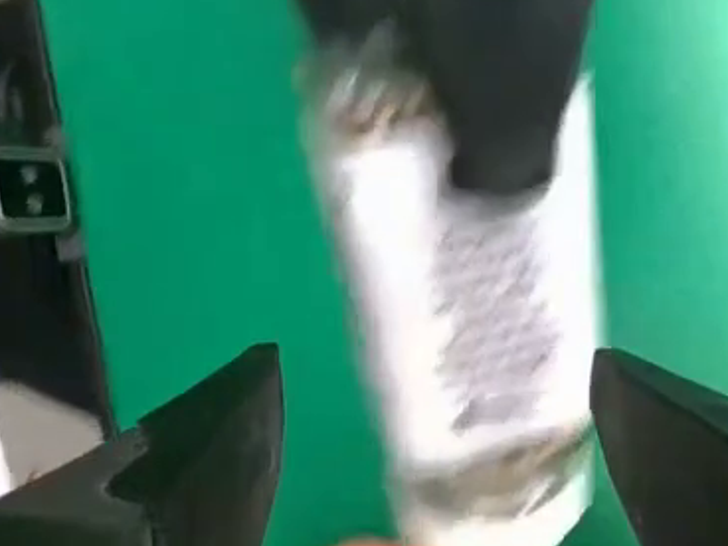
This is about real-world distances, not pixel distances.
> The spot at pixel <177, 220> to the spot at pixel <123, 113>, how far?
roughly 74 millimeters
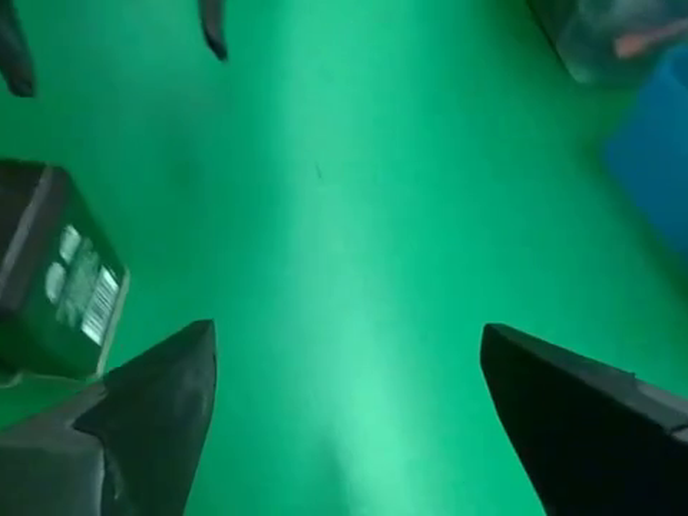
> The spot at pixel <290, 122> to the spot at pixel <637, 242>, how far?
roughly 213 millimeters
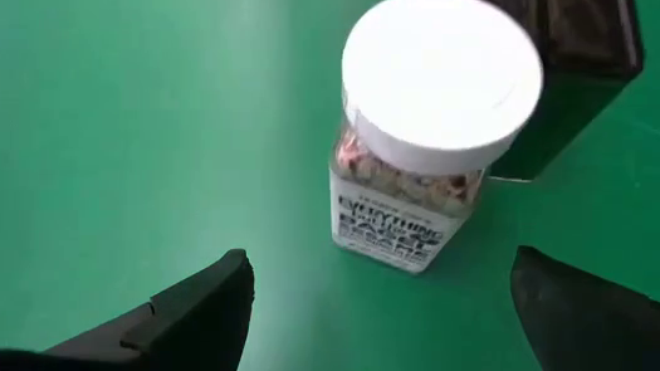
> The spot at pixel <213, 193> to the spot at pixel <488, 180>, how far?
roughly 135 millimeters
